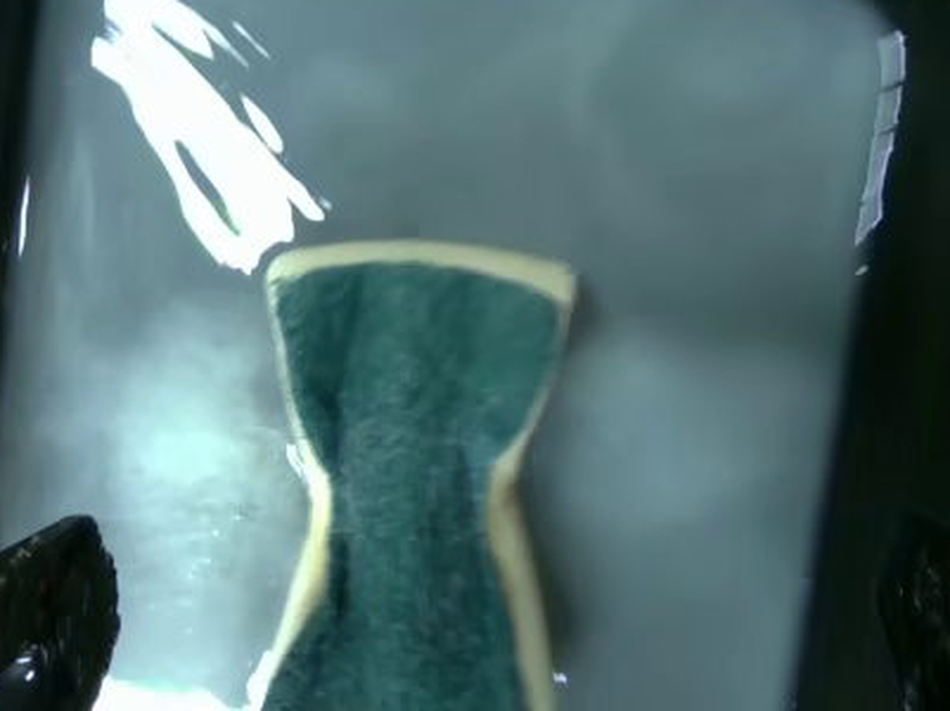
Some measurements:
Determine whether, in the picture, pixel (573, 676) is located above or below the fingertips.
Below.
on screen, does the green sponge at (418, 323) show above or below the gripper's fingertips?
Above.
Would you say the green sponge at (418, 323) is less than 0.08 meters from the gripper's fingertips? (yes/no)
Yes.
